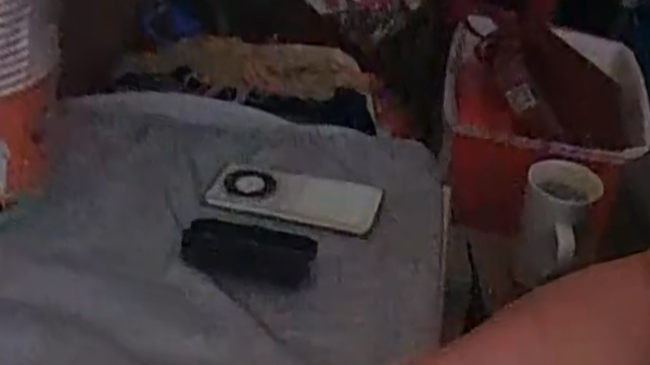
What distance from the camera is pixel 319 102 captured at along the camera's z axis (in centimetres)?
115.1

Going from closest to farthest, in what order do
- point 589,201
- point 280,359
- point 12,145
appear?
point 280,359
point 12,145
point 589,201

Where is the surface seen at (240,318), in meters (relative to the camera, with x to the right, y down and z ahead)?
(-0.064, 0.104, 0.584)

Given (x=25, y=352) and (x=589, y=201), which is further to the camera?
(x=589, y=201)

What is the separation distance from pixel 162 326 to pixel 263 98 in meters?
0.606

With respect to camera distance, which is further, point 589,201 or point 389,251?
point 589,201

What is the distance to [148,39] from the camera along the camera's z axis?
3.634ft

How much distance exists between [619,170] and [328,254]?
0.347 metres

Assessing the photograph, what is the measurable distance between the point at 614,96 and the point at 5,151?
0.536 m

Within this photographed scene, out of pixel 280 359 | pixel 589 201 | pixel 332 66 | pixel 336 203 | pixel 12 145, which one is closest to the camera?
pixel 280 359

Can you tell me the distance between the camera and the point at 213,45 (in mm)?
1045

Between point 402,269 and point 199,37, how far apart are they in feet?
1.697

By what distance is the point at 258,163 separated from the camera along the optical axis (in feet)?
2.459

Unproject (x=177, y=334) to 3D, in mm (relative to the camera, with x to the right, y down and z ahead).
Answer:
(-109, 112, 568)

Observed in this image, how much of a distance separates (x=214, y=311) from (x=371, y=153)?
263mm

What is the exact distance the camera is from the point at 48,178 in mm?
662

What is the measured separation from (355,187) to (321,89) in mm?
393

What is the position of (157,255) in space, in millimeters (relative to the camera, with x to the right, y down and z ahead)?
(-136, 60, 629)

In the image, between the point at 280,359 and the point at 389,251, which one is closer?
the point at 280,359

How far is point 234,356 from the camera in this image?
1.823 feet

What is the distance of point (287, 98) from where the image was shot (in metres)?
1.146

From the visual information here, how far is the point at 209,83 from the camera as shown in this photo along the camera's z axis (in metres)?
1.113

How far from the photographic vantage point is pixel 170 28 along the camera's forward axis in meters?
1.055
